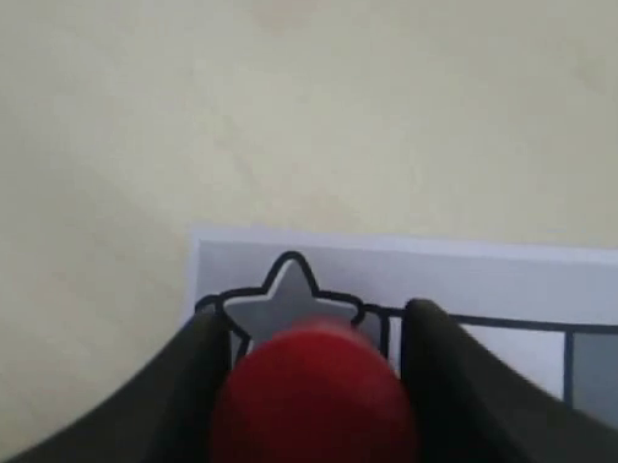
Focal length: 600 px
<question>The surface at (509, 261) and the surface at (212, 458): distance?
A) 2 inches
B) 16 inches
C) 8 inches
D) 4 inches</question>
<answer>D) 4 inches</answer>
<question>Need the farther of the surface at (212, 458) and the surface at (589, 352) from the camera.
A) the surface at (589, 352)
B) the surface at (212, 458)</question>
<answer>A) the surface at (589, 352)</answer>
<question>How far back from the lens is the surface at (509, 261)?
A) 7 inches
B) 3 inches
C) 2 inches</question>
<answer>A) 7 inches</answer>
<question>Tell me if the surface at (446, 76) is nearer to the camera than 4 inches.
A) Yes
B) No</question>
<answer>B) No</answer>
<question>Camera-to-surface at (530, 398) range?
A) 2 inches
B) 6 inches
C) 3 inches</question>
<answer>C) 3 inches</answer>
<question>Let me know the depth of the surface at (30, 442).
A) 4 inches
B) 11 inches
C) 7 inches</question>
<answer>C) 7 inches</answer>
